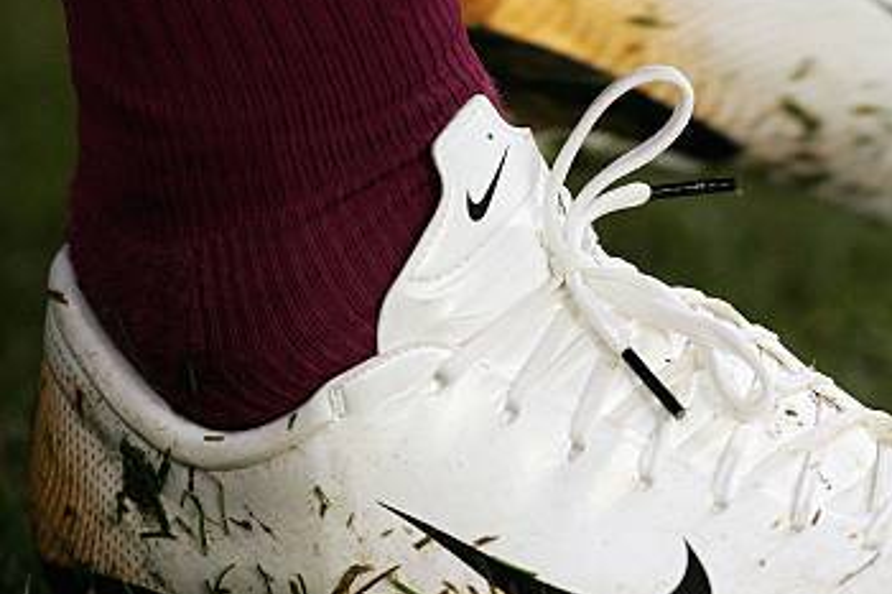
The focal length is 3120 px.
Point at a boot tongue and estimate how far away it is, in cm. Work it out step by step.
Position in the image: (472, 235)
Opposite edges: (431, 342), (510, 128)
Size in the image = sqrt((510 - 431)**2 + (342 - 128)**2) = 228 px
True size ~ 5.3 cm
Distance from the camera = focal length * true size / size in the image = 3120 * 5.3 / 228 = 72.5 cm
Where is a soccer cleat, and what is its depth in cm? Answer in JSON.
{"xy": [572, 478], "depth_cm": 72.1}
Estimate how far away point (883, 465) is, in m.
0.737
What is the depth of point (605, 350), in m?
0.733
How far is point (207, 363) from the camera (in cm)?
72.9
